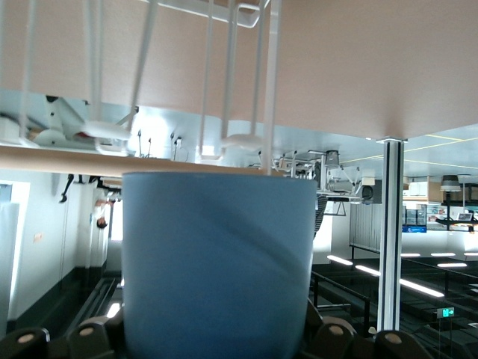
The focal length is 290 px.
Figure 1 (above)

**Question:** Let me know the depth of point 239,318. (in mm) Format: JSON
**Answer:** {"answer_mm": 91}

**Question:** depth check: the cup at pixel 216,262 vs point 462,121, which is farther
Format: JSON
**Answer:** {"answer": "point 462,121"}

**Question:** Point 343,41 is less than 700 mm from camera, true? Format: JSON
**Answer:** {"answer": true}

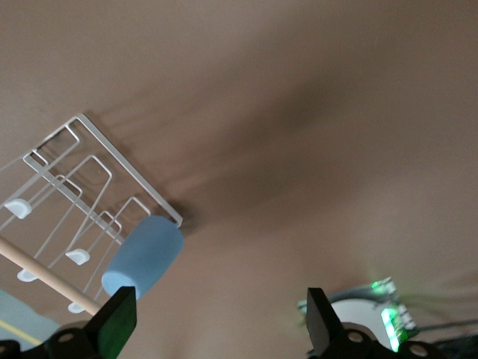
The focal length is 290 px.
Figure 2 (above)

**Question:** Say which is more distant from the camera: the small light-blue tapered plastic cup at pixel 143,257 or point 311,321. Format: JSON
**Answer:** {"answer": "small light-blue tapered plastic cup at pixel 143,257"}

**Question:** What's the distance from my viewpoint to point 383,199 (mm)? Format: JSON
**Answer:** {"answer_mm": 442}

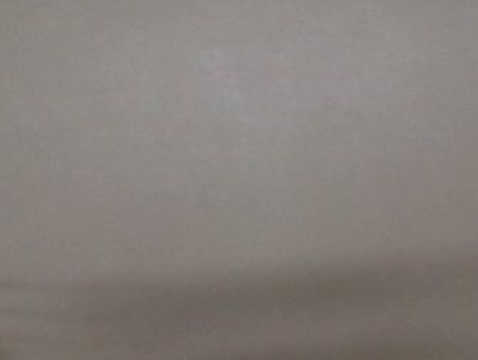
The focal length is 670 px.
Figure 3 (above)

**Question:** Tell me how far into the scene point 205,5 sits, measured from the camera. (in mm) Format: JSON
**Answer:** {"answer_mm": 508}

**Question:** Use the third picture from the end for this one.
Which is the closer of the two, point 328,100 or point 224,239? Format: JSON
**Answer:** {"answer": "point 224,239"}

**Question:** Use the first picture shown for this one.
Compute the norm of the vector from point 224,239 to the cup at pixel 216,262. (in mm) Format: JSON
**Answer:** {"answer_mm": 8}

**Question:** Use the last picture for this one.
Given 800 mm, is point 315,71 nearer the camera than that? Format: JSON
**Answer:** {"answer": true}

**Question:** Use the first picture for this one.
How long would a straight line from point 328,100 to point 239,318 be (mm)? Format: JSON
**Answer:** {"answer_mm": 480}

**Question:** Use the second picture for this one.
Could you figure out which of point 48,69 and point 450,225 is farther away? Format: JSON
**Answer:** {"answer": "point 450,225"}

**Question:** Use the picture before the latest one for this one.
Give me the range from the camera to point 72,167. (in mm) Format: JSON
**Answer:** {"answer_mm": 447}

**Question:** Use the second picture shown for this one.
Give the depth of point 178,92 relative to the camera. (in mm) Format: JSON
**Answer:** {"answer_mm": 371}

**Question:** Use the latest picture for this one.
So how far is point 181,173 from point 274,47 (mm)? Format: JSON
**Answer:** {"answer_mm": 118}

